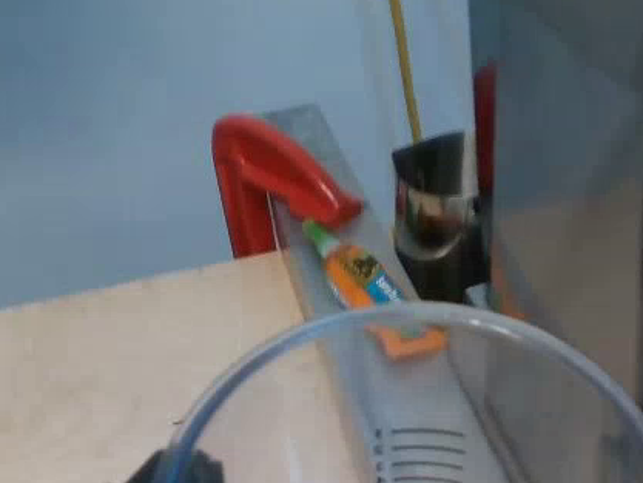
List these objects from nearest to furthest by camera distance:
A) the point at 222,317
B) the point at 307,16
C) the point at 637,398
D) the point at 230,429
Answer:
1. the point at 230,429
2. the point at 637,398
3. the point at 222,317
4. the point at 307,16

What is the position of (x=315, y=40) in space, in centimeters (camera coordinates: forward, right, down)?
(103.9, -0.6, -21.7)

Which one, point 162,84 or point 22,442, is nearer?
point 22,442

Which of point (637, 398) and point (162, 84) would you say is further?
point (162, 84)

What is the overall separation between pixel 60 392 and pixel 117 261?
0.654 m

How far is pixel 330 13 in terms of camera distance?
40.44 inches

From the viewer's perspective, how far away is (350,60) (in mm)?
1054

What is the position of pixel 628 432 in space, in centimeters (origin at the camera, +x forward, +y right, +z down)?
(10.3, 3.5, 2.2)

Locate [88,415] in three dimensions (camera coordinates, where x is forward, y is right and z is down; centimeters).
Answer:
(46.8, -11.5, 8.7)

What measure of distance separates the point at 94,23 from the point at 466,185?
25.90 inches

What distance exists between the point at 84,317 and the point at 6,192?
1.884ft

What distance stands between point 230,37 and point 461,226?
0.632 m

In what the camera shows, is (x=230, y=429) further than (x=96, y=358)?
No

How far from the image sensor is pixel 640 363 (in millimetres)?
233

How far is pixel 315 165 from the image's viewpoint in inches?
20.23

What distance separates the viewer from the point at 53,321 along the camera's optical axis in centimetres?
54.3

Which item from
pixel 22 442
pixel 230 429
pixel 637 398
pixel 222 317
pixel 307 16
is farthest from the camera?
pixel 307 16

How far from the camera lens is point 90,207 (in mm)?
1091

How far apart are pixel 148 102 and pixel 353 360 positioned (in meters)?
0.956

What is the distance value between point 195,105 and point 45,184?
0.189 metres

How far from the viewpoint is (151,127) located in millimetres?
1057

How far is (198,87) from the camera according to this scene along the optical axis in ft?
3.424

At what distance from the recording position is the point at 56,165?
1063mm
